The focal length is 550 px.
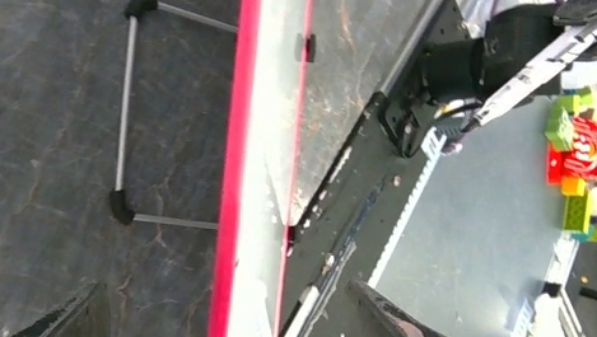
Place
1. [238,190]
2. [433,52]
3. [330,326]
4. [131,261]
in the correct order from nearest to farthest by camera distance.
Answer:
[238,190] < [131,261] < [330,326] < [433,52]

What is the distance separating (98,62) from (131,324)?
0.182 m

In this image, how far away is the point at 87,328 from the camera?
0.115 meters

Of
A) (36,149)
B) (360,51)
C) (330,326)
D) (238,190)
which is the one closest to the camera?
(238,190)

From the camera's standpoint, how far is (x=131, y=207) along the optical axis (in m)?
0.375

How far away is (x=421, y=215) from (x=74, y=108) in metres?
0.426

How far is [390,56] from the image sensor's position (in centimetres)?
60.5

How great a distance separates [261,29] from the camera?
0.567 ft

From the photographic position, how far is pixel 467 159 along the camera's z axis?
0.729 meters

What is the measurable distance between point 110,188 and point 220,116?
112mm

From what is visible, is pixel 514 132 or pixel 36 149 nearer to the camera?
pixel 36 149

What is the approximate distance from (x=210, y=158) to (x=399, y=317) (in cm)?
32.9

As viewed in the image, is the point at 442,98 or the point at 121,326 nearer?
the point at 121,326

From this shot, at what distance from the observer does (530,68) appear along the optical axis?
0.226m

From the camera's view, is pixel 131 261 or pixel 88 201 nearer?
pixel 88 201

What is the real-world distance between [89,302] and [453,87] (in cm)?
54.0

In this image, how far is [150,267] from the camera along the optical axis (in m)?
0.385

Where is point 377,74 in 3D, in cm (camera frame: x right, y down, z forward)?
(7.8, -9.5, 59.0)

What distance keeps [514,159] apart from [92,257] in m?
0.656

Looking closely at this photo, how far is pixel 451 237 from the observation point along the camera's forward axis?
0.698 metres

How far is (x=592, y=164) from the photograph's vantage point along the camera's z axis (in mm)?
943

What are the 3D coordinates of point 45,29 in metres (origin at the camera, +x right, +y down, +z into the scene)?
(-0.157, -0.086, 0.333)

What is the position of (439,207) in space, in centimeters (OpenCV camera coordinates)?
(16.5, 4.8, 67.7)
